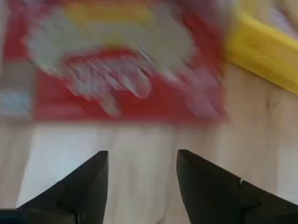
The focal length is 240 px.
> Compute the depth of the packet at (115, 57) in camera coordinates. Report lengths in inches. Just the number.
6.6
> Compute the depth of the spot at (68, 10) in camera coordinates. Report lengths in inches. Just the number.
6.8
> Range to the spot at (119, 102), in inches? Just the number.
6.5
> If you measured straight from the packet at (115, 57) to the spot at (119, 102) with a ruler, what would you get, in inches? Just the number.
1.2
